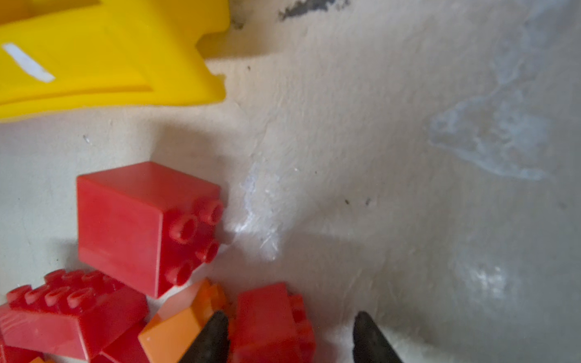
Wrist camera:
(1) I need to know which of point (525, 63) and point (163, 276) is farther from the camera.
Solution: Point (163, 276) is deeper.
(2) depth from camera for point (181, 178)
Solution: It's about 4.5 inches away.
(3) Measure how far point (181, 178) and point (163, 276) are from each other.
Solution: They're about 1.4 inches apart.
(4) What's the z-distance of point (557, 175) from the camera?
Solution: Roughly 3.0 inches from the viewpoint.
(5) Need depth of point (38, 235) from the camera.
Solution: I'd estimate 6.6 inches.
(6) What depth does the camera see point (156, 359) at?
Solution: It's about 4.1 inches away.
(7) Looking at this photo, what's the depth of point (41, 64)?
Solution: The camera is 3.1 inches from point (41, 64).
